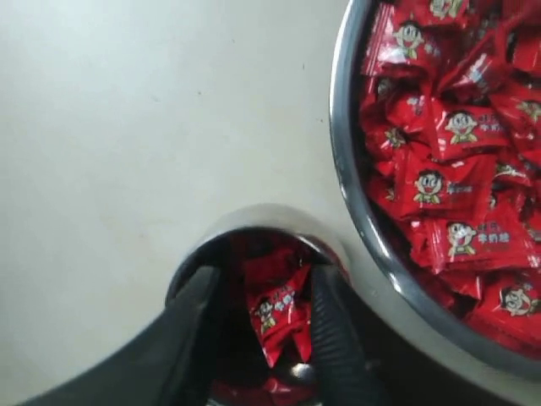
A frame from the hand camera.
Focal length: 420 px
1. Give the pixel coordinates of a red candy.
(275, 309)
2. How far forward until the jaws are level with the candies located at (448, 169)?
6.8 centimetres
3. Sideways, where's the bowl located at (342, 127) compared to the fingertips?
Right 3.2 centimetres
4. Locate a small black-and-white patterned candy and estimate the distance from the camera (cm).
Not found
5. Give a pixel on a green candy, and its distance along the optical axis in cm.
Not visible
